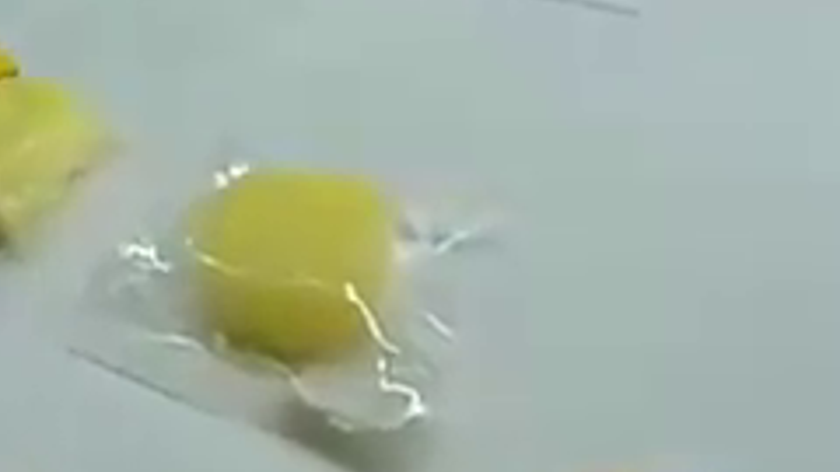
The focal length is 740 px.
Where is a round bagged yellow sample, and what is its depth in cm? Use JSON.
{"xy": [288, 242], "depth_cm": 28.5}
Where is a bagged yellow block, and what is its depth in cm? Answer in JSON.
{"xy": [1, 155], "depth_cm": 33.5}
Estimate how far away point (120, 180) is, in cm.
38.1
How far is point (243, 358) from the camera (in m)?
0.29
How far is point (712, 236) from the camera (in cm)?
32.6
